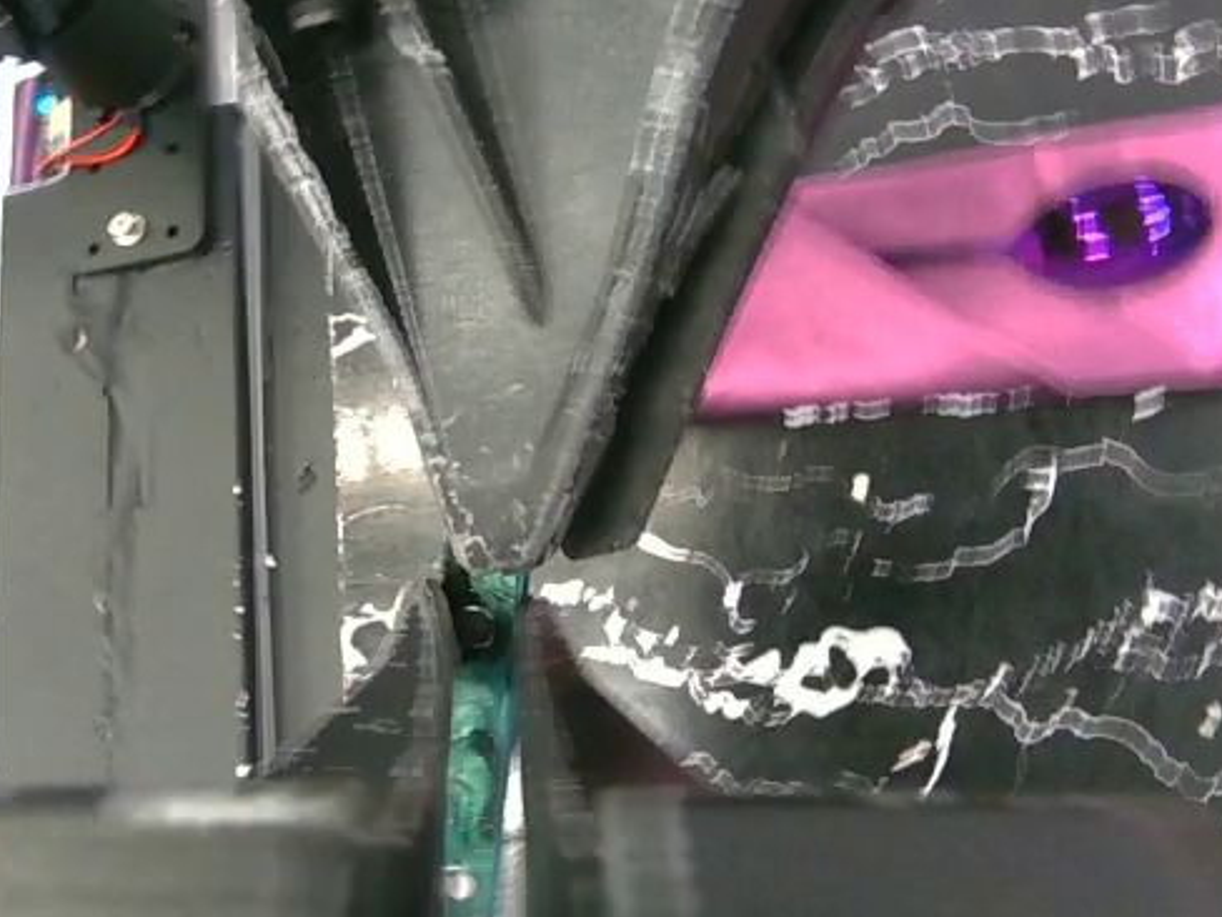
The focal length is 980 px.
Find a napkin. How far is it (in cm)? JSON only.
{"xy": [835, 324], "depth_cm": 33.4}
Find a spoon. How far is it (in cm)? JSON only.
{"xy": [1130, 231], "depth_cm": 30.5}
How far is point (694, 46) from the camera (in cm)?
9.2
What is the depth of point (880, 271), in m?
0.332
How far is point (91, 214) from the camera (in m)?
0.438
